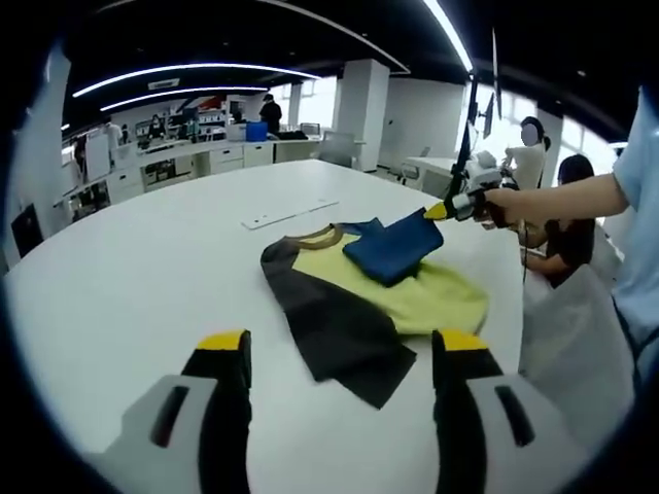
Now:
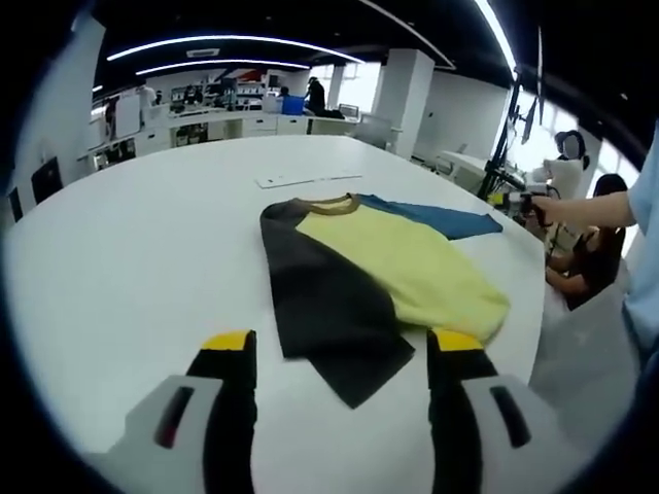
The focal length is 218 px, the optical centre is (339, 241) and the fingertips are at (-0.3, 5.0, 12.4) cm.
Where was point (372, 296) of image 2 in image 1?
[372, 318]
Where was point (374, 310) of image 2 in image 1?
[376, 329]
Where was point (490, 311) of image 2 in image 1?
[474, 310]
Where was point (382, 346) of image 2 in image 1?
[389, 357]
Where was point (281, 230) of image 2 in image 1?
[280, 271]
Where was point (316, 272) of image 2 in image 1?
[321, 304]
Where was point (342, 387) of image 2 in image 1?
[365, 392]
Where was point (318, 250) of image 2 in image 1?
[316, 285]
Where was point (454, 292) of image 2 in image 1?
[441, 300]
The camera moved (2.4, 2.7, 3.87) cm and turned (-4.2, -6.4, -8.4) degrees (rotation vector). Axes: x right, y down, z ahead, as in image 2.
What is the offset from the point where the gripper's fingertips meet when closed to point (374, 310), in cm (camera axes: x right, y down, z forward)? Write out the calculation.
Same point in image 1: (376, 329)
Lens distortion: too large to triangulate
Depth ≈ 20.2 cm
Right of the camera ≈ 3.4 cm
Down from the camera ≈ 6.7 cm
Offset = (right, down, depth) - fingertips = (3.4, 6.7, 20.2) - (-0.3, 5.0, 12.4) = (3.7, 1.7, 7.8) cm
Between the fingers? no
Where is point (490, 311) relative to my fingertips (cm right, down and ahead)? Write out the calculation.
Same point in image 1: (474, 310)
Lens distortion: too large to triangulate
Depth ≈ 21.6 cm
Right of the camera ≈ 19.2 cm
Down from the camera ≈ 8.9 cm
Offset = (right, down, depth) - fingertips = (19.2, 8.9, 21.6) - (-0.3, 5.0, 12.4) = (19.5, 3.9, 9.2) cm
Between the fingers? no
